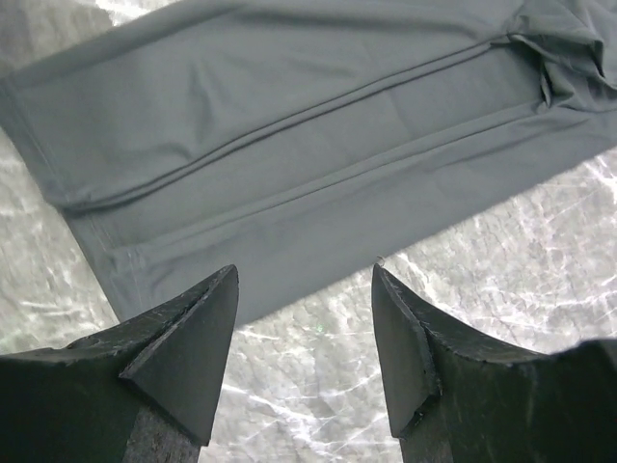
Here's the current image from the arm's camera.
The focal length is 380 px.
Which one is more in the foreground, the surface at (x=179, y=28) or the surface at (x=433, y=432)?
surface at (x=433, y=432)
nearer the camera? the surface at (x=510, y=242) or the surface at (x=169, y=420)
surface at (x=169, y=420)
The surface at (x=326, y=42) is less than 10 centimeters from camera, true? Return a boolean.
false
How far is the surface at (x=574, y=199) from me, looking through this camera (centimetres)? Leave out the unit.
32.4
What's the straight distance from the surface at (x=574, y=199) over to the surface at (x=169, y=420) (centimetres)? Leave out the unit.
35.8
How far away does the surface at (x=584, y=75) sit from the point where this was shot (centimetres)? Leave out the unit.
30.4
